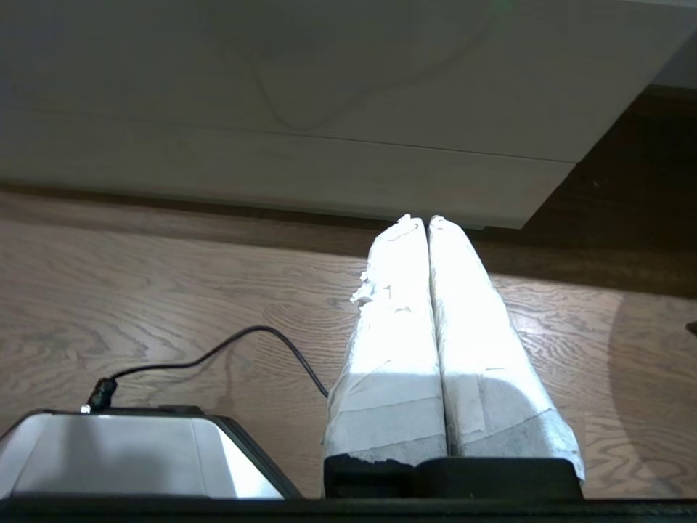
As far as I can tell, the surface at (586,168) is ninety-two centimetres from the camera.
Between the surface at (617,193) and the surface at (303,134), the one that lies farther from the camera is the surface at (617,193).
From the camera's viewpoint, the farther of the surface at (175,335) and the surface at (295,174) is the surface at (175,335).
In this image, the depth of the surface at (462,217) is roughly eighty centimetres.
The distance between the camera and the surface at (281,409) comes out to eighty-four centimetres.
